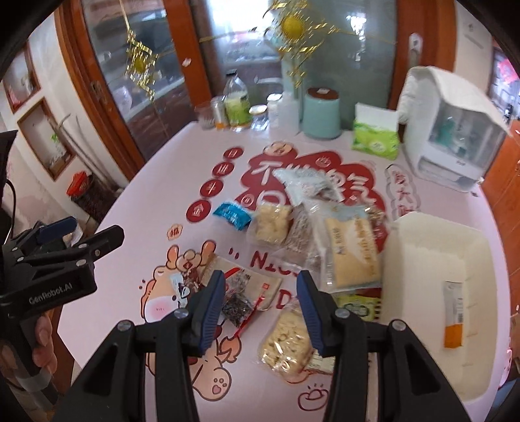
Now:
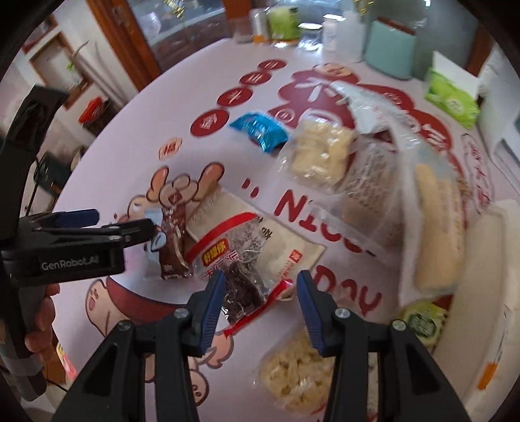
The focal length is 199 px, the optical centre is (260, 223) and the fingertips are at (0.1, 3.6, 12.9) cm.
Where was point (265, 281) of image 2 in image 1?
[251, 302]
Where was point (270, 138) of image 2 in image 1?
[241, 220]
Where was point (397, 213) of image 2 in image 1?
[315, 251]
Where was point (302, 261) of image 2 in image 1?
[270, 288]
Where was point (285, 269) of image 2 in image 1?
[261, 294]
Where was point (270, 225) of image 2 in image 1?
[249, 272]
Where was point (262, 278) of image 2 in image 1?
[249, 300]
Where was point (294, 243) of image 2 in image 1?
[264, 279]
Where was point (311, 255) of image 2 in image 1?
[274, 284]
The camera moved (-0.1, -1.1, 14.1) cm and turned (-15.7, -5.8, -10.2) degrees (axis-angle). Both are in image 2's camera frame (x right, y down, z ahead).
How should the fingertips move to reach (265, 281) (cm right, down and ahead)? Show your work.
Same point in image 1: (251, 302)
Lens distortion: too large to triangulate
Depth ≈ 14.5 cm
Right of the camera ≈ 0.3 cm
Down from the camera ≈ 4.4 cm
From the fingertips = (right, down, depth) - fingertips = (0.3, 4.4, 14.5) - (0.1, 3.6, 12.9) = (0.2, 0.8, 1.6) cm
Between the fingers? maybe
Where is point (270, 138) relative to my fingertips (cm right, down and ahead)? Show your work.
Same point in image 1: (241, 220)
Lens distortion: too large to triangulate
Depth ≈ 20.2 cm
Right of the camera ≈ 1.1 cm
Down from the camera ≈ -9.2 cm
From the fingertips = (right, down, depth) - fingertips = (1.1, -9.2, 20.2) - (0.1, 3.6, 12.9) = (1.0, -12.8, 7.3) cm
Between the fingers? no
